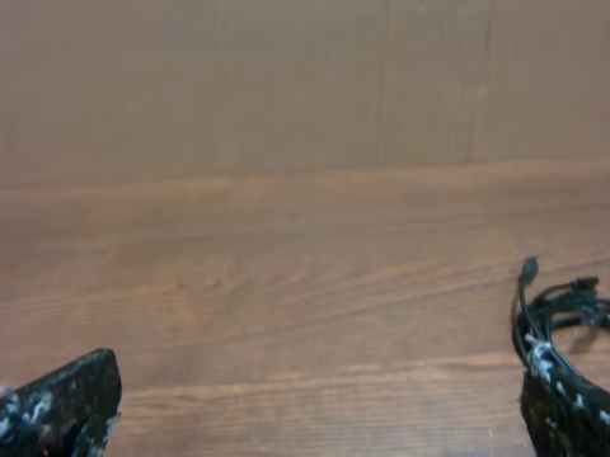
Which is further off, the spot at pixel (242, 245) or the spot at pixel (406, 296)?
the spot at pixel (242, 245)
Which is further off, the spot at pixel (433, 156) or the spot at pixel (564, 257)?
the spot at pixel (433, 156)
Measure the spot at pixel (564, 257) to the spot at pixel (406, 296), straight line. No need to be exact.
18cm
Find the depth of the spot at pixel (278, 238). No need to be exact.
47cm
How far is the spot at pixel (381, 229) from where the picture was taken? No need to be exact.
47cm
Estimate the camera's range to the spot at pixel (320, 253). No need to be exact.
43cm
